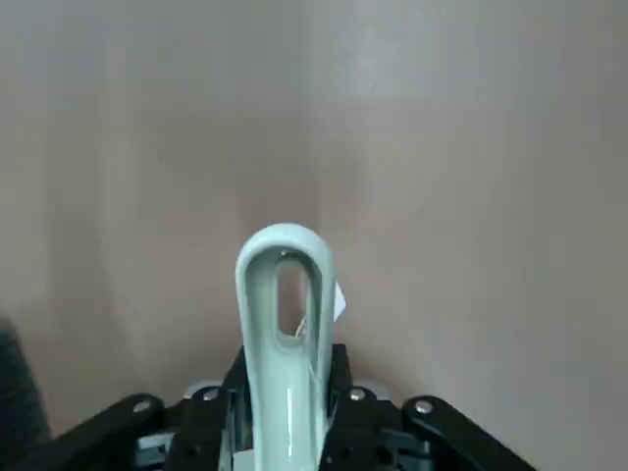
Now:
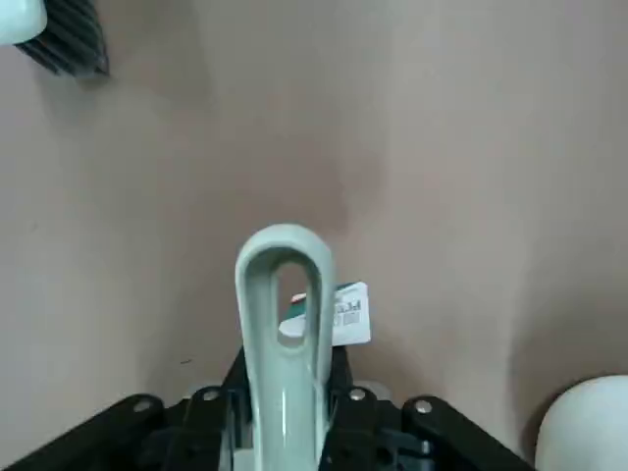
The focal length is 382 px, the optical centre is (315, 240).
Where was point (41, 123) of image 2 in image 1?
out of view
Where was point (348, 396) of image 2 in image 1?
on the gripper
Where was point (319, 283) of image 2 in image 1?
moved
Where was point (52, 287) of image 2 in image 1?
out of view
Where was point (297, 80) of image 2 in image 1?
out of view
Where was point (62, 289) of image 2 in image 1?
out of view
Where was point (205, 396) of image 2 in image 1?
on the gripper
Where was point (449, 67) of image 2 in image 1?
out of view
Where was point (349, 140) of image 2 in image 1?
out of view
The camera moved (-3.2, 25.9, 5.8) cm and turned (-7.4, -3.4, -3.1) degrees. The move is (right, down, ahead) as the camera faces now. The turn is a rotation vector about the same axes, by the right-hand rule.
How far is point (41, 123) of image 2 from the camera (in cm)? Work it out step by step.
In image 1: out of view, so can't triangulate
Estimated depth: about 25.5 cm
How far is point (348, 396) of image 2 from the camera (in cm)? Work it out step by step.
In image 1: it moves with the camera, so can't triangulate
Estimated depth: about 10.9 cm
